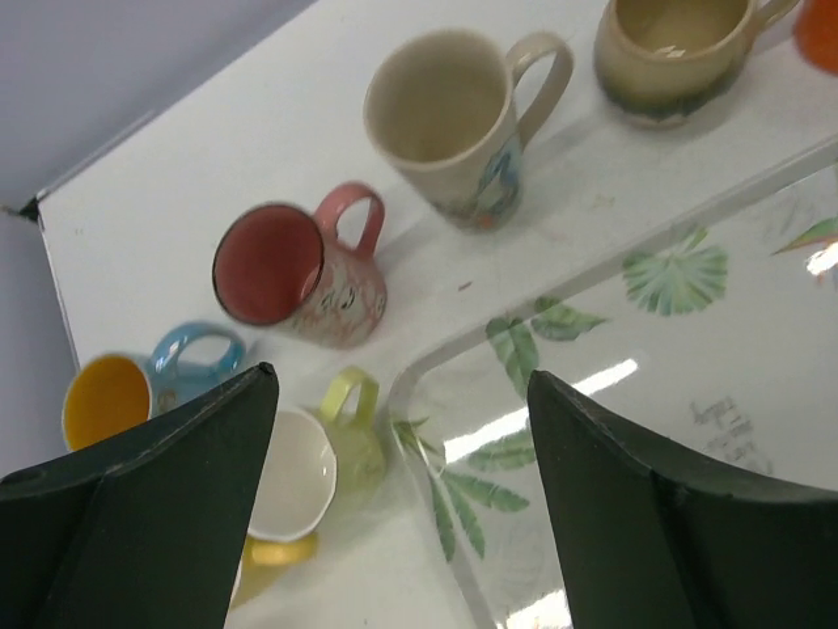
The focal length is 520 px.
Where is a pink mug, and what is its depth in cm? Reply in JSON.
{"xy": [286, 274], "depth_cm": 40.8}
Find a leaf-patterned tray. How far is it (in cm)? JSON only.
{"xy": [699, 333], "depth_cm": 36.1}
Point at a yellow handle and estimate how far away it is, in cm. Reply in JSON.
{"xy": [350, 379], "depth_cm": 34.2}
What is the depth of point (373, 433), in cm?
42.5
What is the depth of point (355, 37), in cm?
51.7
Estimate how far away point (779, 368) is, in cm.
34.1
